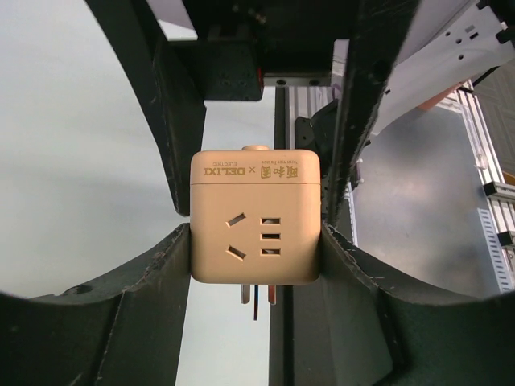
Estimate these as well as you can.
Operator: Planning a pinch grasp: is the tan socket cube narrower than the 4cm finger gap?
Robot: no
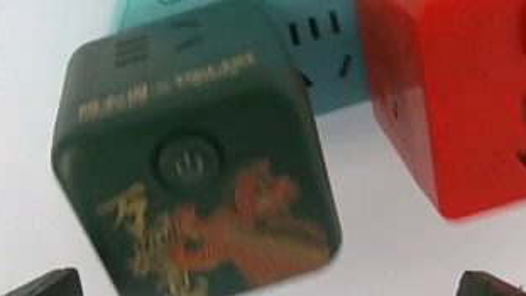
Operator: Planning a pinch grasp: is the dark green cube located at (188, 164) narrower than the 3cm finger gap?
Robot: no
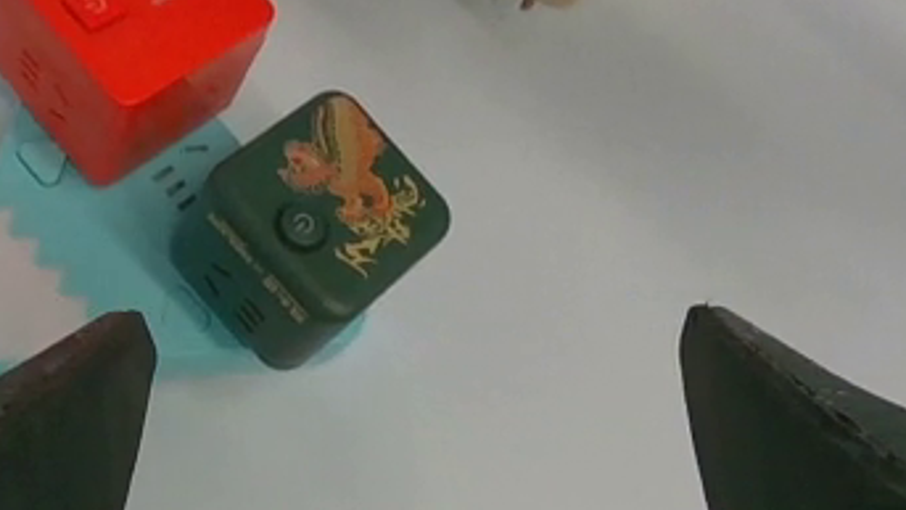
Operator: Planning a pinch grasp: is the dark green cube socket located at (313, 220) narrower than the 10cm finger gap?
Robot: yes
